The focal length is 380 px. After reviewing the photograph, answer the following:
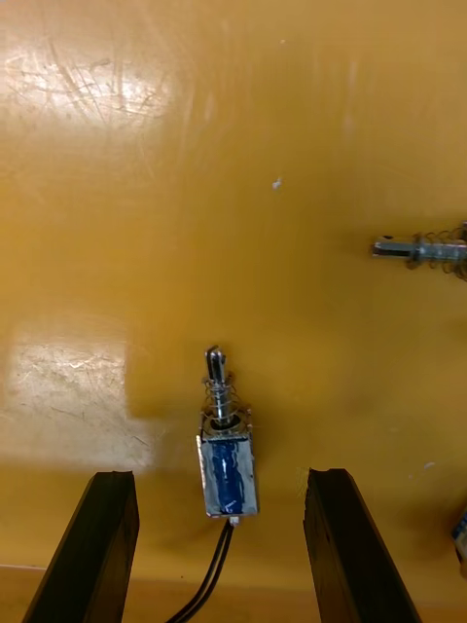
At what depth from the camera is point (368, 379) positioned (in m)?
0.112

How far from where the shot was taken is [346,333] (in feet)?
0.347

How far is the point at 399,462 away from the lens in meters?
0.125

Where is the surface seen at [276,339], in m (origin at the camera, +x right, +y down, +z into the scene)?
(0.015, 0.010, 0.106)

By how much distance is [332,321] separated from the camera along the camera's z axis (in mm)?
104

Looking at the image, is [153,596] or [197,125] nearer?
[197,125]

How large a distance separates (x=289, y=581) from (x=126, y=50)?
18.1cm

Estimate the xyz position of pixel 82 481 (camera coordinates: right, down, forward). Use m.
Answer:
(-0.047, 0.059, 0.126)

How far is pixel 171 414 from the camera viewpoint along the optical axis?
0.115 m

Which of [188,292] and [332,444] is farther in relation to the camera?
[332,444]

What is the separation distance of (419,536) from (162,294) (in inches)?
5.10

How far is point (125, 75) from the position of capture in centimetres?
8.2

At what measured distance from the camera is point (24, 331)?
104 mm

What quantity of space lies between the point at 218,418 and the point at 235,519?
4.6 cm

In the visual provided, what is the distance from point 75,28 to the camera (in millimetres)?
78

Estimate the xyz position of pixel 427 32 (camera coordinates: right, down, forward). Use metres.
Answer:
(0.043, -0.056, 0.079)

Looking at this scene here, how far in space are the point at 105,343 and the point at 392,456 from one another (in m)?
0.097

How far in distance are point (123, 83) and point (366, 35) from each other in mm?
53

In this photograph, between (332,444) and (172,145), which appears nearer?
(172,145)

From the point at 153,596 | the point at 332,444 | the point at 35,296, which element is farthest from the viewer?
the point at 153,596

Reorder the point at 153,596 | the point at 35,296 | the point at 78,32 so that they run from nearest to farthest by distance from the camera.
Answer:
1. the point at 78,32
2. the point at 35,296
3. the point at 153,596

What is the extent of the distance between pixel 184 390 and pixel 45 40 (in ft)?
0.299

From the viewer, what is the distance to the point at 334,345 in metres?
0.107
